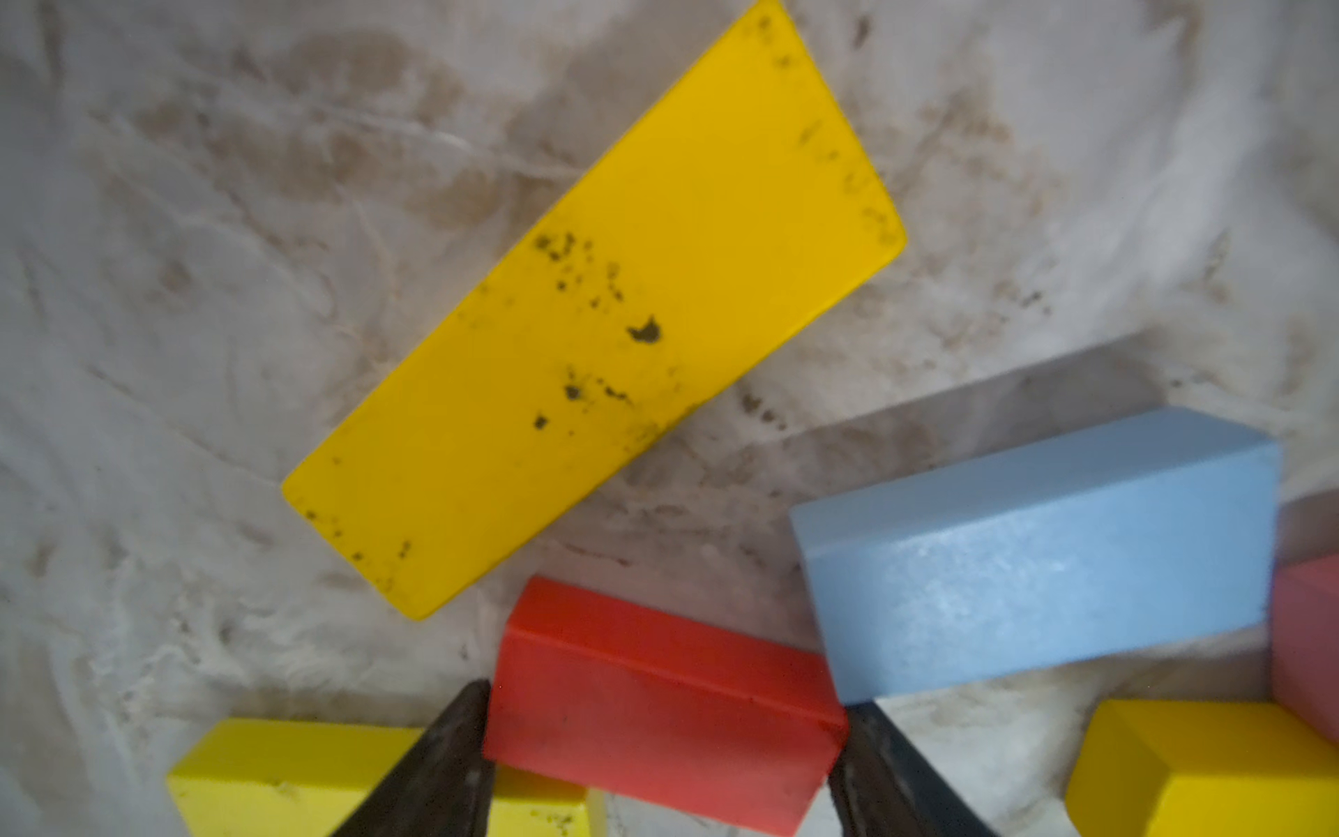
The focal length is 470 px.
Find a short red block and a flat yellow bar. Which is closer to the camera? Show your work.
Short red block: pixel (674, 651), depth ~ 8.1 cm
Flat yellow bar: pixel (602, 312), depth ~ 6.1 cm
Depths: 6.1 < 8.1
Closer: flat yellow bar
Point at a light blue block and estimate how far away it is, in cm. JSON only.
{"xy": [1036, 557], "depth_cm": 6.7}
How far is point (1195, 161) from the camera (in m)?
0.064
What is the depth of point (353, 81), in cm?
6.8
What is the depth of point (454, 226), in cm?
7.3
